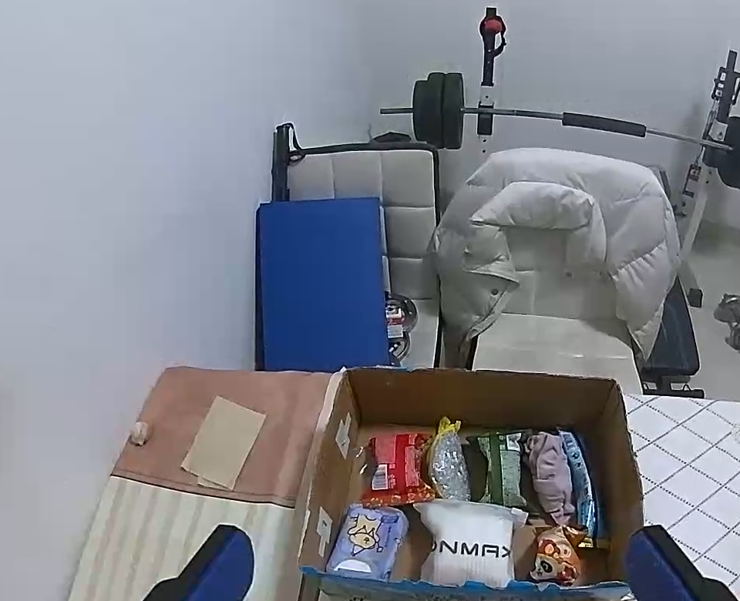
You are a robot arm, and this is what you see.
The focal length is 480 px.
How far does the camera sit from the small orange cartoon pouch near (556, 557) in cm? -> The camera is 40.0 centimetres from the small orange cartoon pouch near (556, 557).
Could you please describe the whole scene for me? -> A cardboard box holding several small packets and pouches sits on a surface with patterned coverings. Behind it are a flat blue panel, a pale quilted seat back, a chair with a puffy jacket over it, and a barbell on a rack. The walls are plain and pale.
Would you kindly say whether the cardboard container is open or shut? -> It is open.
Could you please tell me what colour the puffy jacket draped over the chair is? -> The puffy jacket is white or off-white.
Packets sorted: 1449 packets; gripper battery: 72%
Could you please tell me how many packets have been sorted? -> 1449 packets have been sorted.
